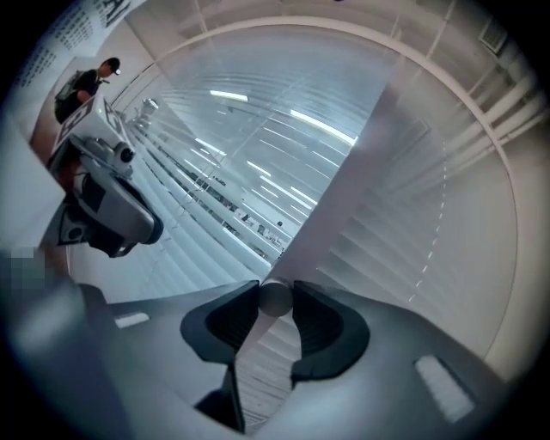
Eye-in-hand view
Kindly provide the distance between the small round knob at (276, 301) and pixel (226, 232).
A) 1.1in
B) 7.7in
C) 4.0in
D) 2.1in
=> C
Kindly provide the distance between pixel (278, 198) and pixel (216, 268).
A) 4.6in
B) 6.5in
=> A
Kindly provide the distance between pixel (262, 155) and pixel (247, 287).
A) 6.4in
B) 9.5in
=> A
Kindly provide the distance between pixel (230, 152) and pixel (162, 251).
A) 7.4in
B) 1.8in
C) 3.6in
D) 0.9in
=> A
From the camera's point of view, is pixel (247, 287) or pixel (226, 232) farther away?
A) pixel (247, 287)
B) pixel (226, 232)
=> B
